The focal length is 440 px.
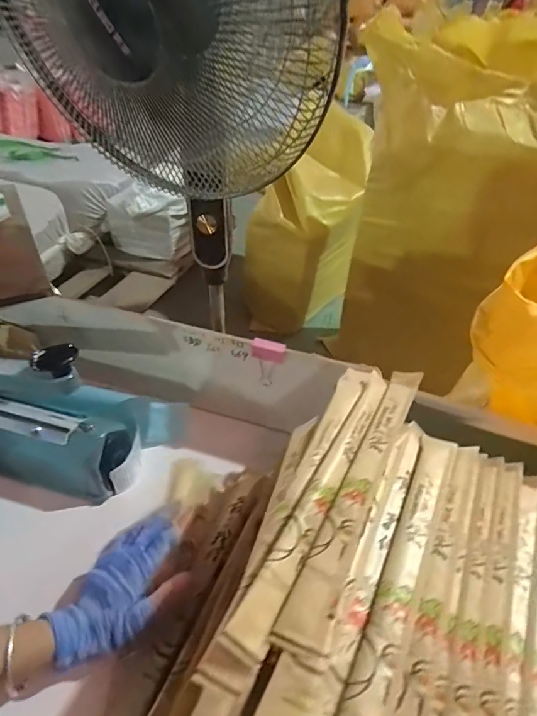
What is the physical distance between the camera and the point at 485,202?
990 millimetres

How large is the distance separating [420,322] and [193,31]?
937 millimetres

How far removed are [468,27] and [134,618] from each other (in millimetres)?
1318

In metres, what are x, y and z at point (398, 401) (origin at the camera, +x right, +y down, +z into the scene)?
(0.124, 0.041, 0.417)

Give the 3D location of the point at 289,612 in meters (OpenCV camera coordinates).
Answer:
(0.014, 0.165, 0.283)

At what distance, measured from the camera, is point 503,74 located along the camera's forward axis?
3.131ft

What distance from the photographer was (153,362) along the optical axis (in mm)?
607

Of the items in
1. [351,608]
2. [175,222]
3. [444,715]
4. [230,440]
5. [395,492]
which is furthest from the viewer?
[175,222]

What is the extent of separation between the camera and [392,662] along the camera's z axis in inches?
10.45

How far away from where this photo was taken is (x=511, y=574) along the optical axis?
31.2cm

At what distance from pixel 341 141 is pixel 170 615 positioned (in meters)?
1.353

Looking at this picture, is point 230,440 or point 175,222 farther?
point 175,222

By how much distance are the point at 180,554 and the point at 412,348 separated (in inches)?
38.36

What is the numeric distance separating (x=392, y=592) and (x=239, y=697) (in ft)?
0.379

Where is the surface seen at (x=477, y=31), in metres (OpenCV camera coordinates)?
(0.475, -0.743, 0.990)

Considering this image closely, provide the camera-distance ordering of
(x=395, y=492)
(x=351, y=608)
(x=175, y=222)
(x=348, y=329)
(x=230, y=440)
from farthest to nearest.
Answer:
(x=175, y=222) → (x=348, y=329) → (x=230, y=440) → (x=395, y=492) → (x=351, y=608)

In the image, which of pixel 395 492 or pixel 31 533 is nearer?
pixel 395 492

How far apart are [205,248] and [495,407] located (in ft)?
1.543

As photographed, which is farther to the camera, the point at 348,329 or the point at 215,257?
the point at 348,329

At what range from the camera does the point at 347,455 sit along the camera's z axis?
14.72 inches

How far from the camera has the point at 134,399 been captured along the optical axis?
58.4 centimetres

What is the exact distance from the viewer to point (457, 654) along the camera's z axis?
27.3cm

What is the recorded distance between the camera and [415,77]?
3.062 feet
